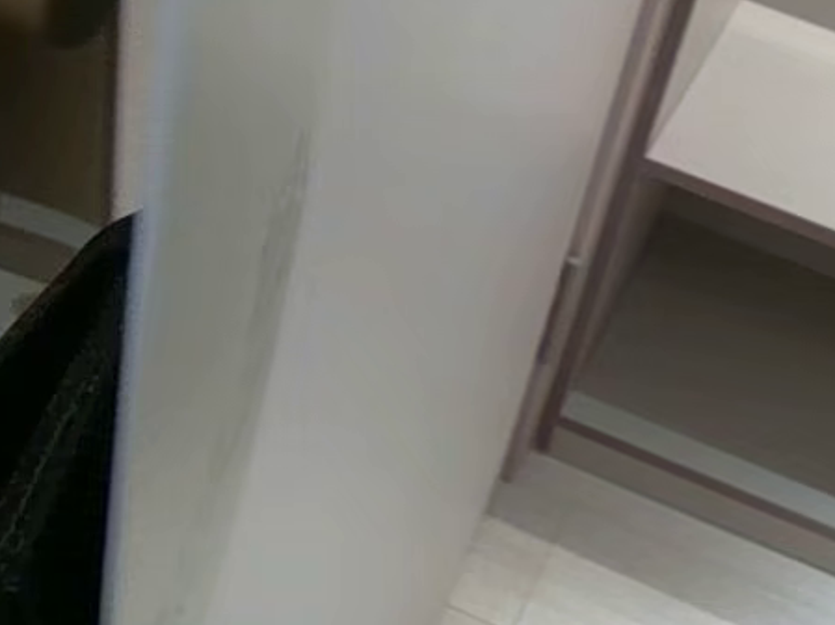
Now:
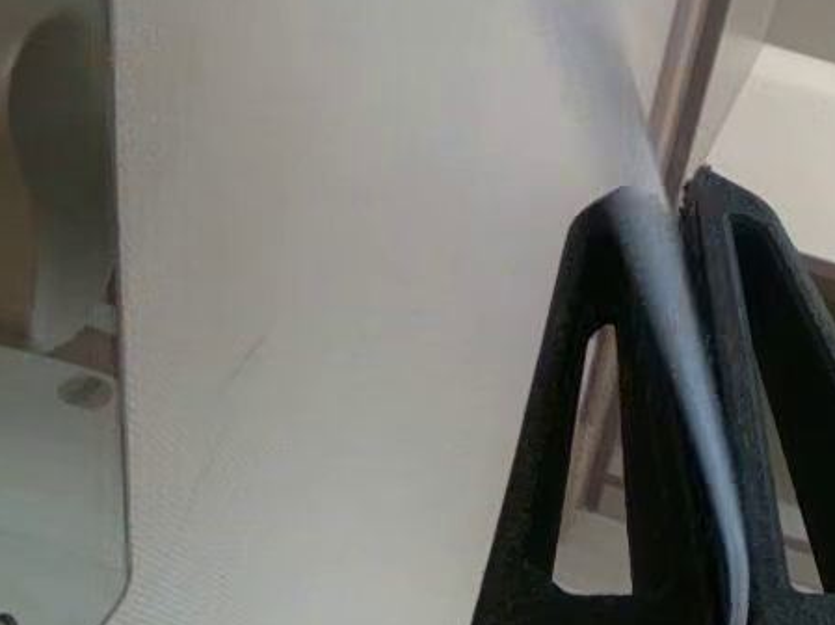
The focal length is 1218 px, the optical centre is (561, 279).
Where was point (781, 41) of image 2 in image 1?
out of view
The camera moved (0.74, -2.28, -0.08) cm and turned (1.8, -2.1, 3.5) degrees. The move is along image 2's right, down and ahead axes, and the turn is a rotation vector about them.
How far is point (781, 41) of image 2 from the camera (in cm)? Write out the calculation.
In image 1: out of view, so can't triangulate
Depth ≈ 139.0 cm
